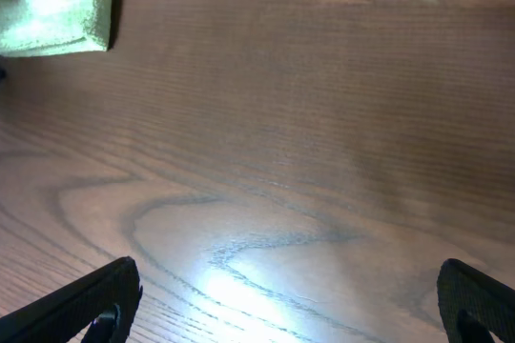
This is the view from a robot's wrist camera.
What horizontal-and-vertical displacement aligns the gripper with the green cloth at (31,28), in centimeters?
Answer:
24.5 cm left and 7.3 cm up in the gripper's own frame.
Compute the distance along the gripper's forward axis from the finger tips to the green cloth. (Unit: centimeters)
Answer:
That'd be 25.2 cm.
